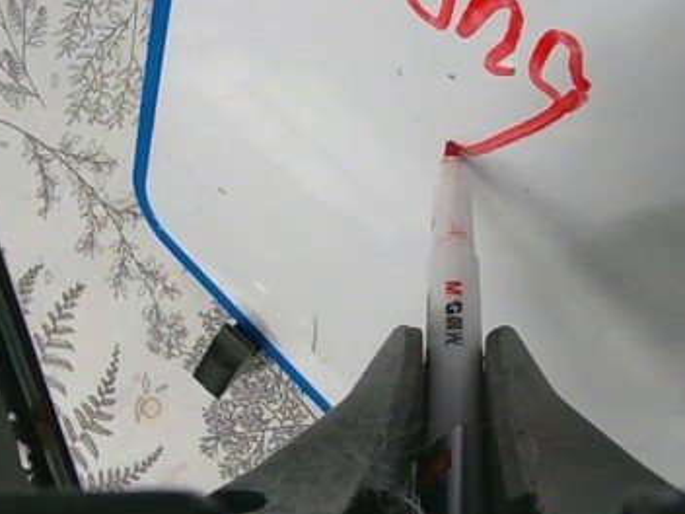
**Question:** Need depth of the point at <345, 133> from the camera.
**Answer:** 8.3 in.

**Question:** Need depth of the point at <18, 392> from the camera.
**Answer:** 14.0 in.

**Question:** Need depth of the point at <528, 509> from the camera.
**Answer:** 2.7 in.

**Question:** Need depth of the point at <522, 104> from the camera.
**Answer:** 6.5 in.

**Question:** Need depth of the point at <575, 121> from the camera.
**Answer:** 6.2 in.

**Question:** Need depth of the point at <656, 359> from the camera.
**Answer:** 6.8 in.

